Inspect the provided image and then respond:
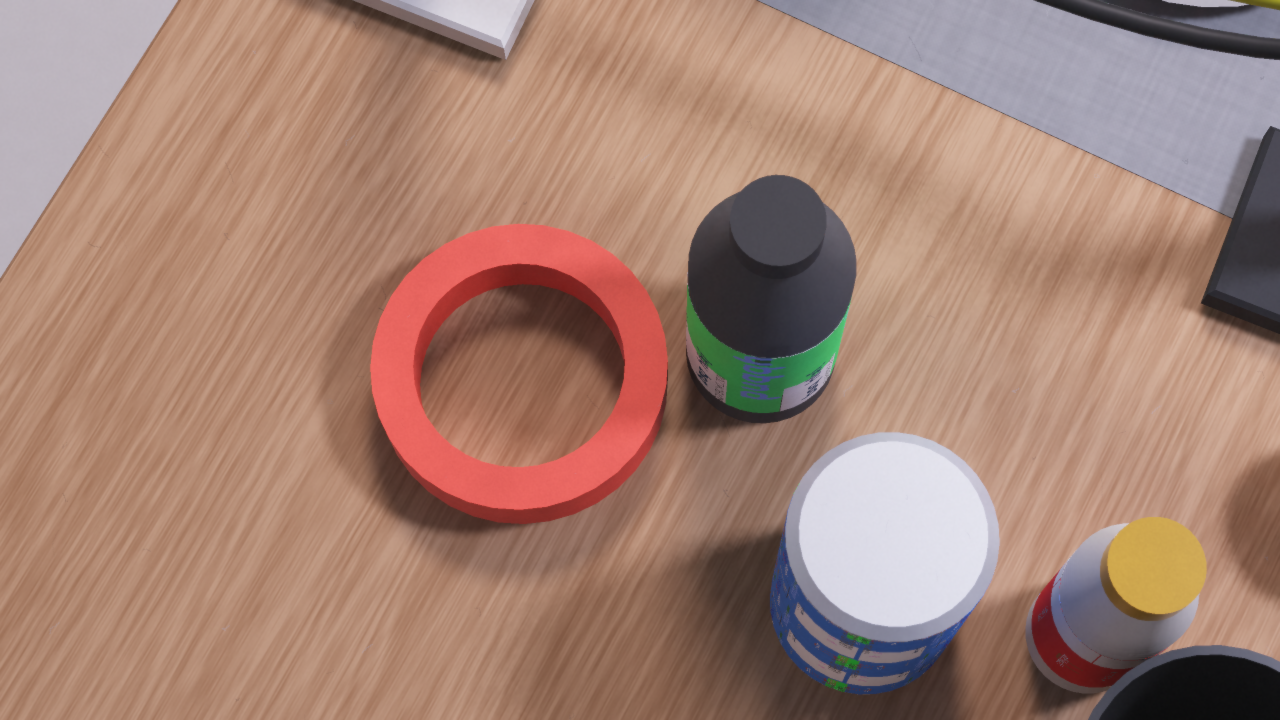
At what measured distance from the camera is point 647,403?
32.29 inches

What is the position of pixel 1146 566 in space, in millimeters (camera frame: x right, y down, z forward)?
(154, 63, 698)

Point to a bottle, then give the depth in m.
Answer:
(767,299), 0.732 m

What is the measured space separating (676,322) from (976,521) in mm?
183

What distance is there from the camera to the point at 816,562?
2.309 feet

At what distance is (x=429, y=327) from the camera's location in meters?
0.841

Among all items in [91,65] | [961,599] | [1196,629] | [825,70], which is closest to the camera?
[961,599]

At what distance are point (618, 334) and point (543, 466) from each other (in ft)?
0.192

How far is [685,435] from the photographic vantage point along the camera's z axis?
33.13 inches

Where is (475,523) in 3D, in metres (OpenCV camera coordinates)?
(-0.060, 0.059, 0.833)

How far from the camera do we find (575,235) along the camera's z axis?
2.750 ft

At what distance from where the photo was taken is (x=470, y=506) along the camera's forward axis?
0.818 m

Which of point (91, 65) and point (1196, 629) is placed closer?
point (1196, 629)

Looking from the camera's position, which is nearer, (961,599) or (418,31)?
(961,599)

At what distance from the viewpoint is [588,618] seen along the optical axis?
2.700ft

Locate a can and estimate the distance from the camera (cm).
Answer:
[881, 561], 70.4 cm

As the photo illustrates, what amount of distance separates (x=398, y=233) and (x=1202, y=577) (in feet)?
1.084

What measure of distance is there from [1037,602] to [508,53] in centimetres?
28.8

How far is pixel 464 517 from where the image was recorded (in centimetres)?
83.4
